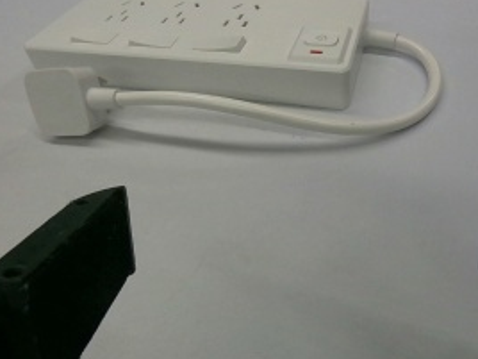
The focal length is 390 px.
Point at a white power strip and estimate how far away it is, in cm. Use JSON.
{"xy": [220, 49], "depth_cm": 21.8}
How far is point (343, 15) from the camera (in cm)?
23.4
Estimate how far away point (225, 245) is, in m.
0.158
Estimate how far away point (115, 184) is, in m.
0.189
